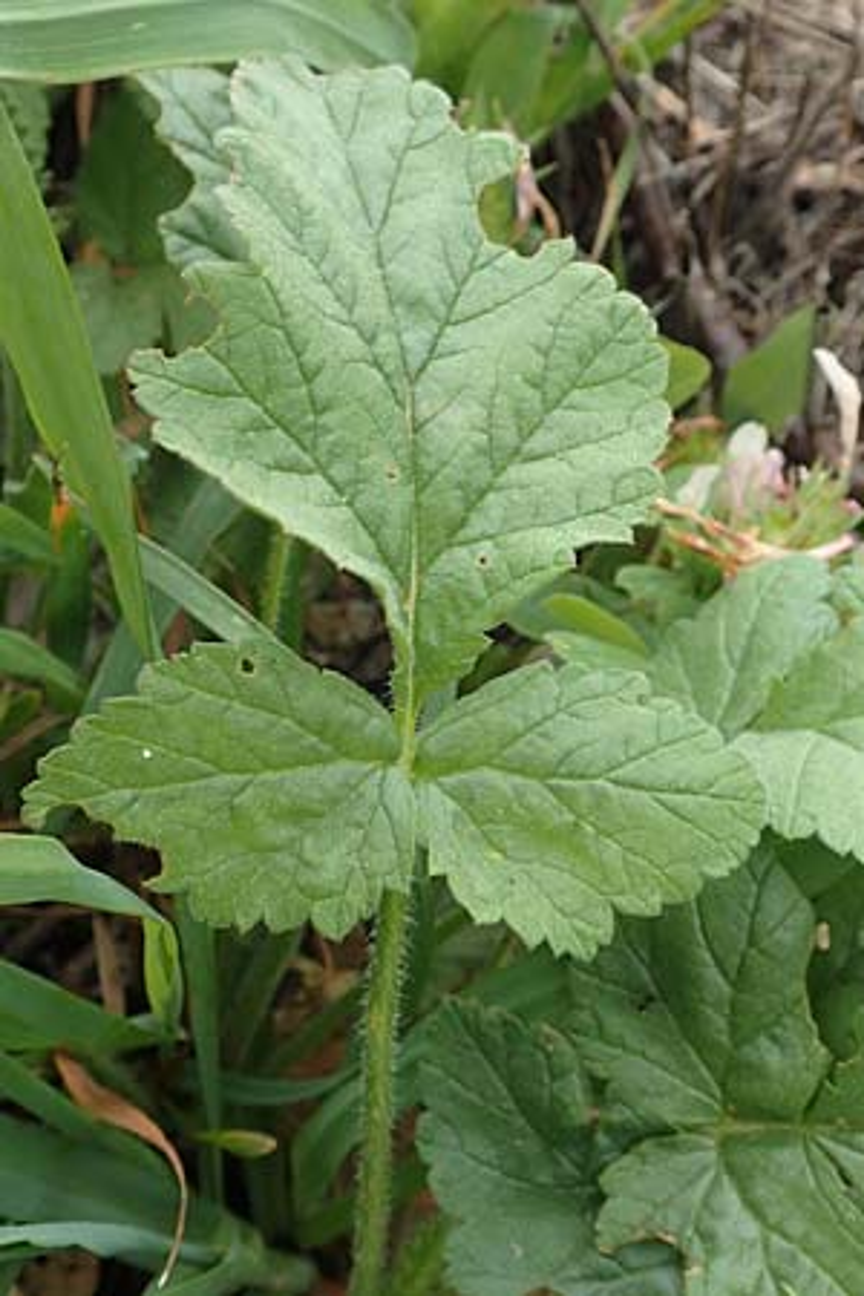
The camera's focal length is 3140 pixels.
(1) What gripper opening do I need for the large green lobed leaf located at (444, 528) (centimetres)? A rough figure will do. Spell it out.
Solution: eleven centimetres
